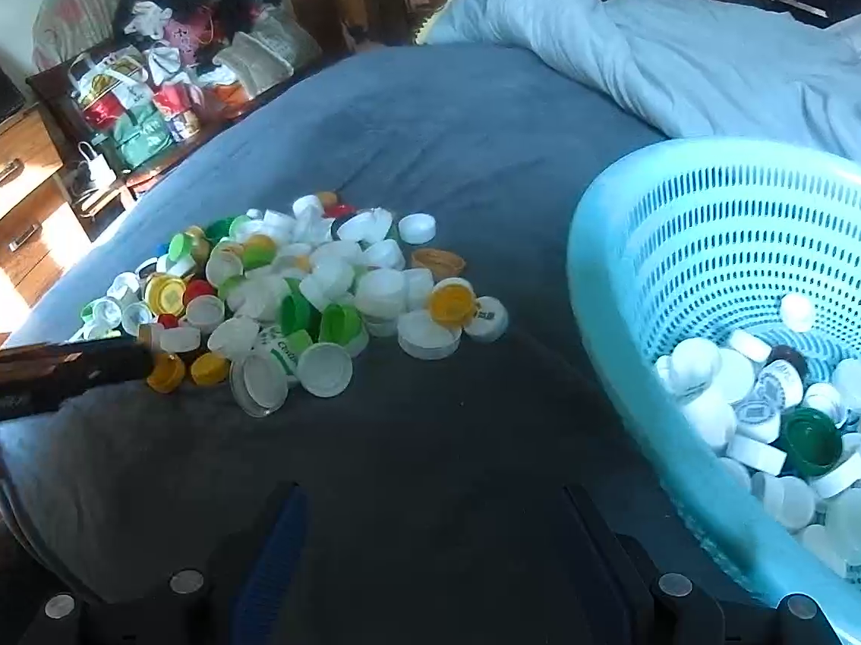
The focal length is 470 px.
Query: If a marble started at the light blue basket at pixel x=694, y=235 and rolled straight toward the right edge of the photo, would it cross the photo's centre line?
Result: no
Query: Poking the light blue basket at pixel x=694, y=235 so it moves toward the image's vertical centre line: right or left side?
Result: right
